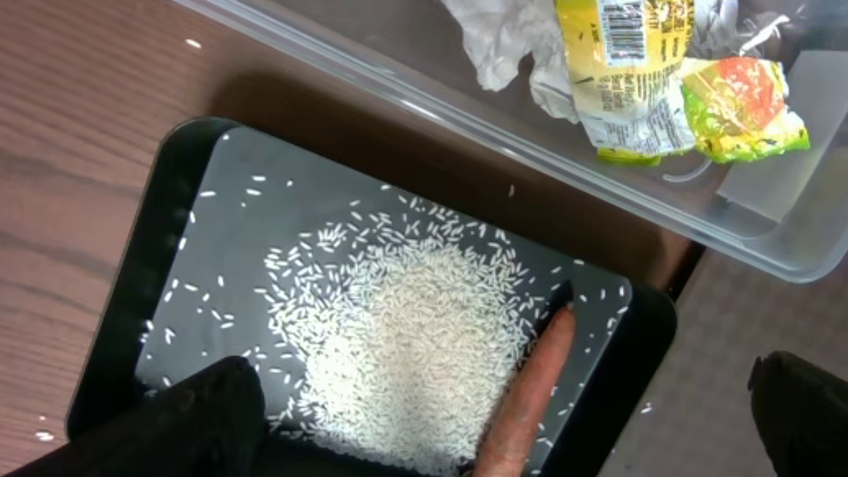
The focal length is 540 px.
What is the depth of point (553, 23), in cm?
23.0
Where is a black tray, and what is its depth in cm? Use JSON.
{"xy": [215, 151], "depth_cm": 26.6}
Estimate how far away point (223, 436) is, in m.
0.086
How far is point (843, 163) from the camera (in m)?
0.243
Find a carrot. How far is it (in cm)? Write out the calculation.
Pixel: (510, 436)
Edge pixels: (509, 392), (545, 406)
Span in pixels = sqrt((545 - 509)^2 + (406 - 392)^2) = 39 px
True span: about 2.3 cm
Depth = focal length * true span / span in pixels = 540 * 2.3 / 39 = 31.8 cm
